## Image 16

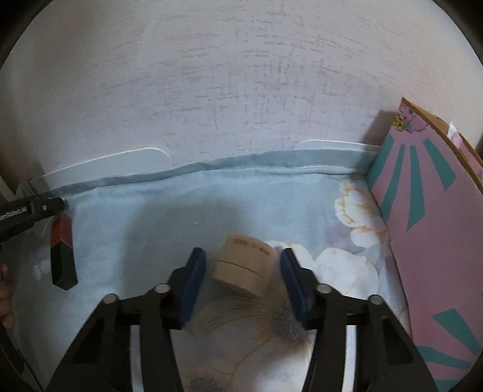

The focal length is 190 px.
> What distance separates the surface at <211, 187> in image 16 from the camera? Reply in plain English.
The distance between the lens and the surface at <211, 187> in image 16 is 16.0 centimeters.
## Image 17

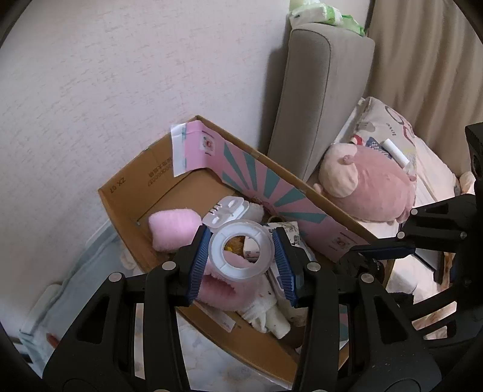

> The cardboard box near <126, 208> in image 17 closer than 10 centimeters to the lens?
no
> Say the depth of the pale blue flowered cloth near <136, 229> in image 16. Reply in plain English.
The scene depth at the pale blue flowered cloth near <136, 229> in image 16 is 13.6 centimeters.
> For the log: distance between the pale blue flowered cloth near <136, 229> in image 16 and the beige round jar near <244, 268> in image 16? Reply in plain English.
The beige round jar near <244, 268> in image 16 lies at a distance from the pale blue flowered cloth near <136, 229> in image 16 of about 9.7 centimeters.
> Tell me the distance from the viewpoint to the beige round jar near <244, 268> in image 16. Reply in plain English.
The range from the camera to the beige round jar near <244, 268> in image 16 is 9.9 centimeters.
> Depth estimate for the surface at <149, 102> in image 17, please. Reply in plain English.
The surface at <149, 102> in image 17 has a depth from the camera of 19.8 centimeters.
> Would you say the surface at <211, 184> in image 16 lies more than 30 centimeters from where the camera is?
no
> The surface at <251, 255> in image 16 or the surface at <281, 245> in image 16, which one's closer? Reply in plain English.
Of the surface at <281, 245> in image 16 and the surface at <251, 255> in image 16, the camera is closer to the surface at <251, 255> in image 16.
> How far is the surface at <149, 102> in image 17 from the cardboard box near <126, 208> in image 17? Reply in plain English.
The surface at <149, 102> in image 17 and the cardboard box near <126, 208> in image 17 are 15.9 centimeters apart.
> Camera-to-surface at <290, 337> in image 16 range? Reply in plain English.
From where the picture was taken, the surface at <290, 337> in image 16 is about 9.0 centimeters away.
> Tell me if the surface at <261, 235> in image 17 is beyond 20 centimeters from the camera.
no
